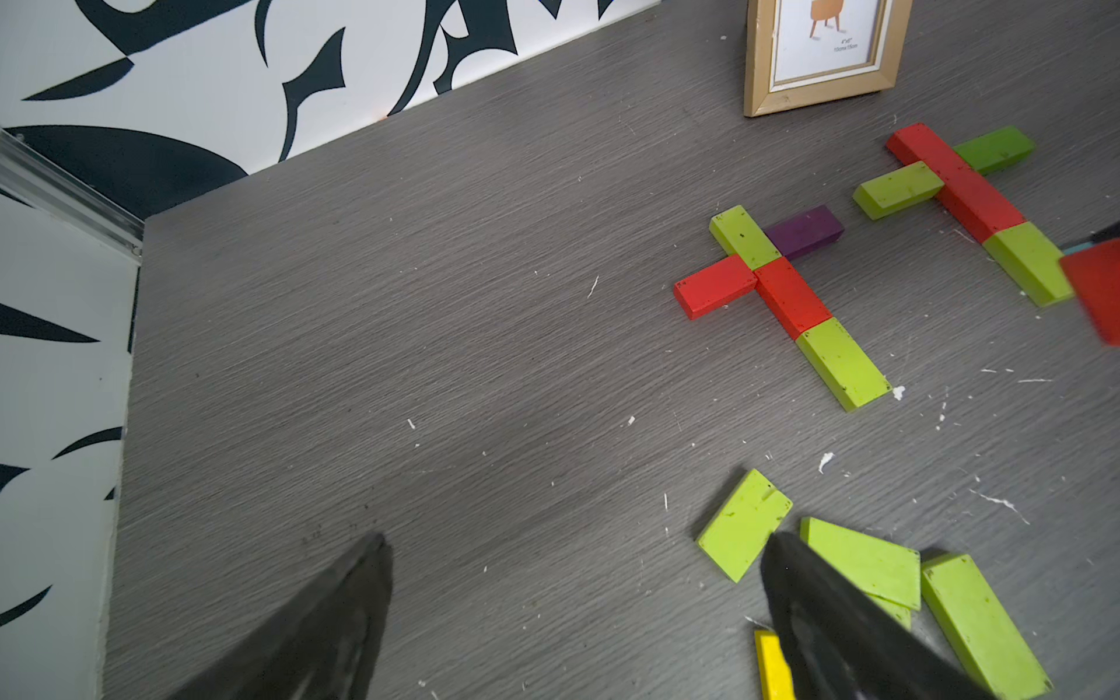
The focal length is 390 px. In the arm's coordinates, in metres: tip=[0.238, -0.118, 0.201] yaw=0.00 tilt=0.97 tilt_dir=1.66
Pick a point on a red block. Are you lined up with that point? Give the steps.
Red block: pixel (721, 283)
Spot straight below the gripper: (606, 560)
Error right in the image ≈ 0.102 m
Error up in the image ≈ 0.185 m
Image right, in the arm's axes = (cos(yaw), sin(yaw)) = (cos(0.00), sin(0.00)) = (1.000, 0.000)
Image up, in the arm's axes = (-sin(yaw), cos(yaw)) = (0.000, 1.000)
Move = error right × image right + error up × image up = 0.102 × (1.000, 0.000) + 0.185 × (0.000, 1.000) = (0.102, 0.185) m
Target = tip + move = (0.238, -0.118) + (0.102, 0.185) = (0.340, 0.067) m
Length of the move = √(0.102² + 0.185²) = 0.211 m
Lined up (within 0.02 m)? 0.211 ≥ 0.02, so no
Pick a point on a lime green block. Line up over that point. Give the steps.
Lime green block: pixel (1001, 664)
Spot straight below the gripper: (606, 560)
Error right in the image ≈ 0.205 m
Error up in the image ≈ -0.047 m
Image right, in the arm's axes = (cos(yaw), sin(yaw)) = (cos(0.00), sin(0.00)) = (1.000, 0.000)
Image up, in the arm's axes = (-sin(yaw), cos(yaw)) = (0.000, 1.000)
Move = error right × image right + error up × image up = 0.205 × (1.000, 0.000) + (-0.047) × (0.000, 1.000) = (0.205, -0.047) m
Target = tip + move = (0.238, -0.118) + (0.205, -0.047) = (0.443, -0.165) m
Length of the move = √(0.205² + (-0.047)²) = 0.210 m
Already lined up (within 0.02 m)? 0.210 ≥ 0.02, so no
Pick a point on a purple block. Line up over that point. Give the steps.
Purple block: pixel (814, 229)
Spot straight below the gripper: (606, 560)
Error right in the image ≈ 0.184 m
Error up in the image ≈ 0.227 m
Image right, in the arm's axes = (cos(yaw), sin(yaw)) = (cos(0.00), sin(0.00)) = (1.000, 0.000)
Image up, in the arm's axes = (-sin(yaw), cos(yaw)) = (0.000, 1.000)
Move = error right × image right + error up × image up = 0.184 × (1.000, 0.000) + 0.227 × (0.000, 1.000) = (0.184, 0.227) m
Target = tip + move = (0.238, -0.118) + (0.184, 0.227) = (0.422, 0.109) m
Length of the move = √(0.184² + 0.227²) = 0.292 m
Already lined up (within 0.02 m)? 0.292 ≥ 0.02, so no
